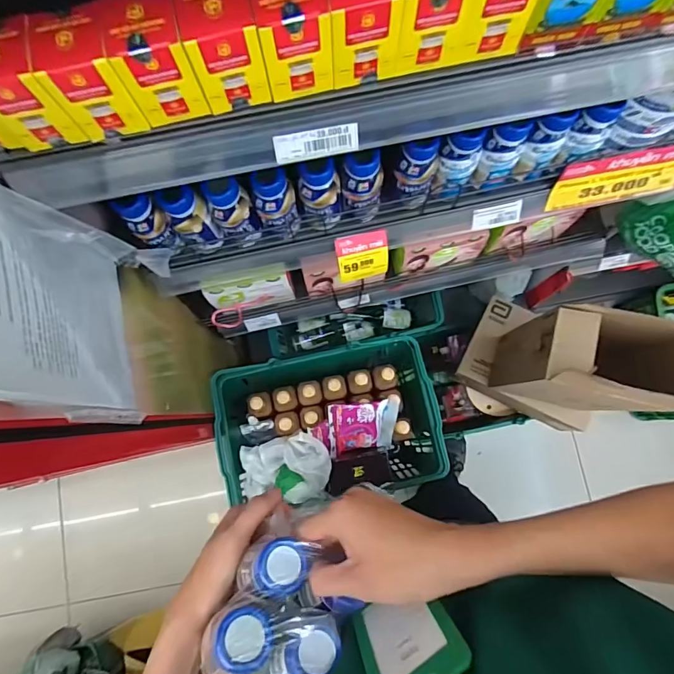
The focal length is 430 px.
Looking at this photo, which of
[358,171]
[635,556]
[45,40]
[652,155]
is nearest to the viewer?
[635,556]

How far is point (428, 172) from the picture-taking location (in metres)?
0.583

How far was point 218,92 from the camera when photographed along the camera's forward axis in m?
0.362

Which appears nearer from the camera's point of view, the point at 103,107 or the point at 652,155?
the point at 103,107

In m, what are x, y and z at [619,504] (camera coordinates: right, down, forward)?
(0.196, 0.117, 0.296)

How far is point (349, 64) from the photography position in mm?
362

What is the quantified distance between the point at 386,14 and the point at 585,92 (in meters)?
0.319

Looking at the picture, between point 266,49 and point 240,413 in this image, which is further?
point 240,413

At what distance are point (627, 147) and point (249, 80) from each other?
0.544 meters

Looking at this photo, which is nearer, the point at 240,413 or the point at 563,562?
the point at 563,562

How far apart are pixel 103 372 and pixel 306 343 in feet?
2.822

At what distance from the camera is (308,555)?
34.8 cm

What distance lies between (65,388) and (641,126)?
2.492 ft

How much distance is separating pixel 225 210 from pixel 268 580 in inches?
17.25

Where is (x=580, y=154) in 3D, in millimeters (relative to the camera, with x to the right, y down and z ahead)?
(337, -250, 610)

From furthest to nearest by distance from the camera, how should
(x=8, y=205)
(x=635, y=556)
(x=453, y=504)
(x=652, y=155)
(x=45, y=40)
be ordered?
(x=453, y=504) > (x=652, y=155) > (x=8, y=205) > (x=45, y=40) > (x=635, y=556)

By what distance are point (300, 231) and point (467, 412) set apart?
0.945 meters

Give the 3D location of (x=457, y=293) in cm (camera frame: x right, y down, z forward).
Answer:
(37.7, -13.3, 135.7)

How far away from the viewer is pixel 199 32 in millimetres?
314

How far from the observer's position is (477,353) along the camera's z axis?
3.776 ft

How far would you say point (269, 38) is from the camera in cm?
32.6

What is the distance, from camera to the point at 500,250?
3.043 feet

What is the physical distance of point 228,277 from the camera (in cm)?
80.2
